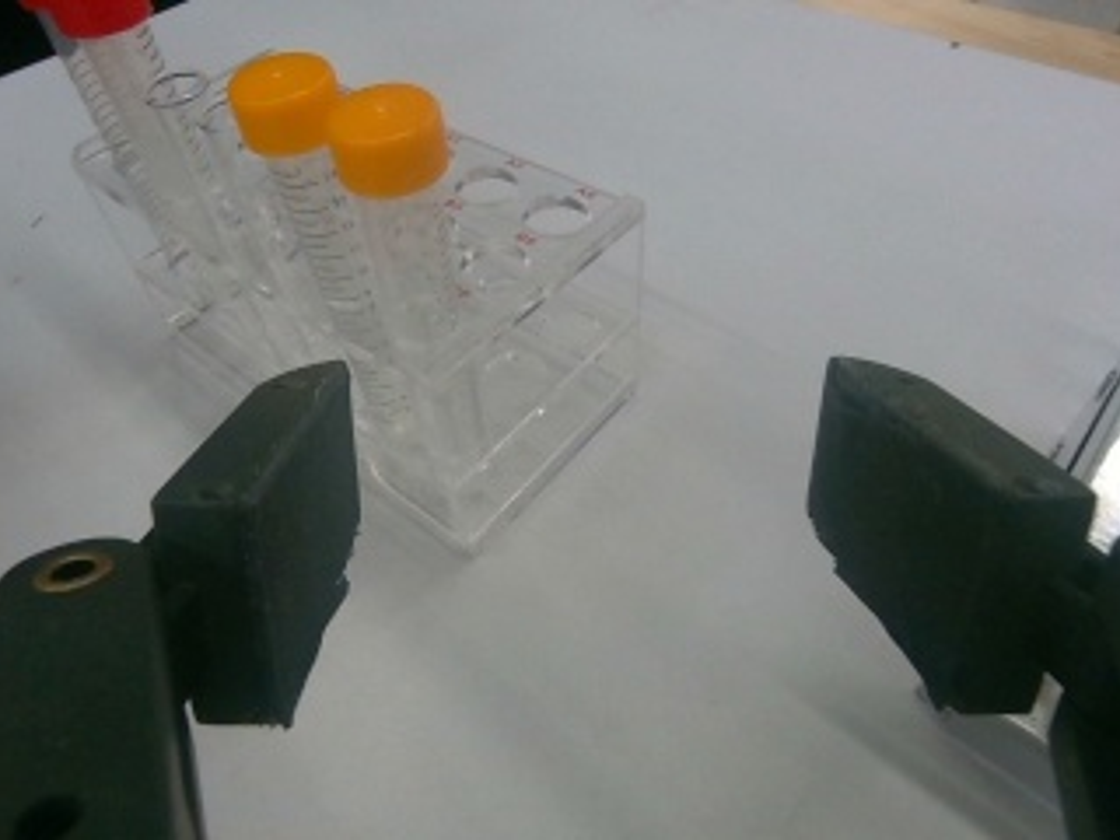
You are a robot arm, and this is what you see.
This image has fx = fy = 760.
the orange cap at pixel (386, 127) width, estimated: 0.8 inches
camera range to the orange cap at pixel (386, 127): 5.1 inches
